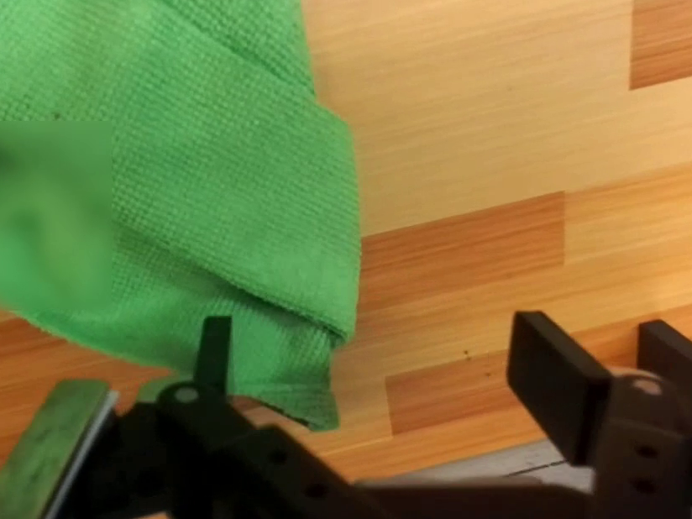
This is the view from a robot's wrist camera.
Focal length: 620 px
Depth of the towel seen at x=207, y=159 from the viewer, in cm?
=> About 18.1 centimetres
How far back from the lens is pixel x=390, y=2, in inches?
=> About 7.6 inches
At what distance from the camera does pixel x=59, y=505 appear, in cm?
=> About 8.5 centimetres
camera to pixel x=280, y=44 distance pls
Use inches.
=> About 7.0 inches
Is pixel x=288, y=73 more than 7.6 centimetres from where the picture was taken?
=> Yes
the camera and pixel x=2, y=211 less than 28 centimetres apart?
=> Yes
